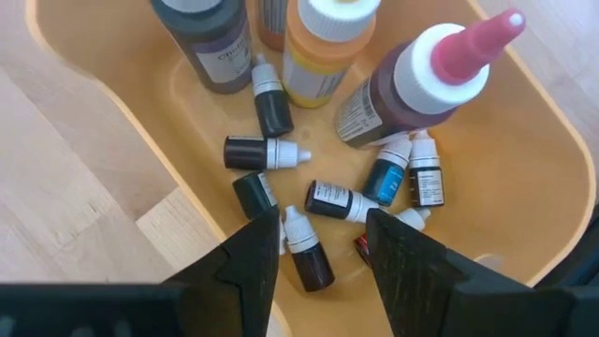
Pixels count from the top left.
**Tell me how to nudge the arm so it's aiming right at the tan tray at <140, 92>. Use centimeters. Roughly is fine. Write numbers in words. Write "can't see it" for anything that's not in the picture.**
Ten centimetres left, four centimetres up

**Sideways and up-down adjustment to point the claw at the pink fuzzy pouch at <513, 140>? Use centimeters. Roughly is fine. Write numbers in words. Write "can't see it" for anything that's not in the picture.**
can't see it

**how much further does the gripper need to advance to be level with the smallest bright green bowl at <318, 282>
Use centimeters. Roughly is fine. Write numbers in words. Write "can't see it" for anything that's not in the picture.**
can't see it

